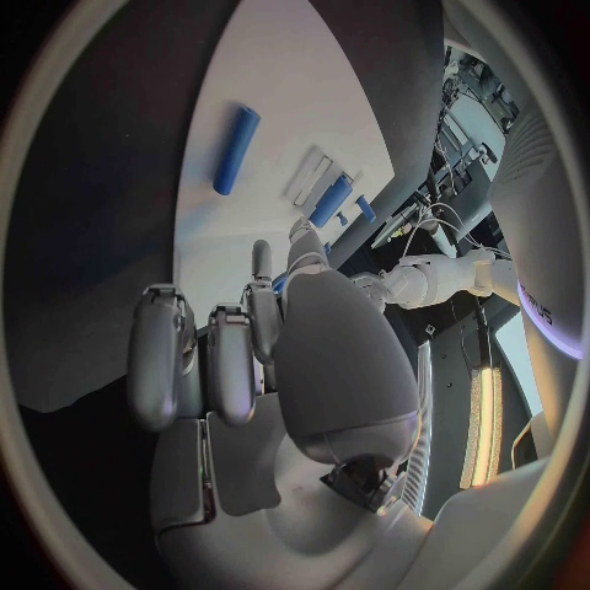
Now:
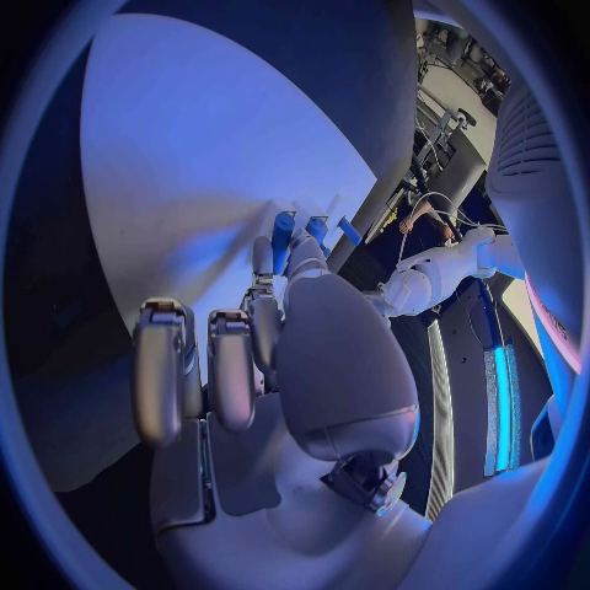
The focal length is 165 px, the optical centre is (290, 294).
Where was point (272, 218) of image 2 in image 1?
[315, 160]
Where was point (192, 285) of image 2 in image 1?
[242, 189]
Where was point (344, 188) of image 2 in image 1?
[368, 168]
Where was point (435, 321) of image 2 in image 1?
[427, 342]
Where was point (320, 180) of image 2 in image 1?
[352, 149]
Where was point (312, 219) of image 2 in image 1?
[343, 176]
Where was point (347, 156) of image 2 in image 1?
[375, 140]
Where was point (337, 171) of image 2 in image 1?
[366, 149]
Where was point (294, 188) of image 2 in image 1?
[334, 146]
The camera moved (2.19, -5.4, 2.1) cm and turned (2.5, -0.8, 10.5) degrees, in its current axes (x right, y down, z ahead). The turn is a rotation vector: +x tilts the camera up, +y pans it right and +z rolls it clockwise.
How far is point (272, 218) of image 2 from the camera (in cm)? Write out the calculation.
In image 1: (315, 160)
Lens distortion: too large to triangulate
Depth ~ 12.4 cm
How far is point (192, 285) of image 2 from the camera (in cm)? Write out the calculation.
In image 1: (242, 189)
Lens distortion: too large to triangulate
Depth ~ 11.2 cm
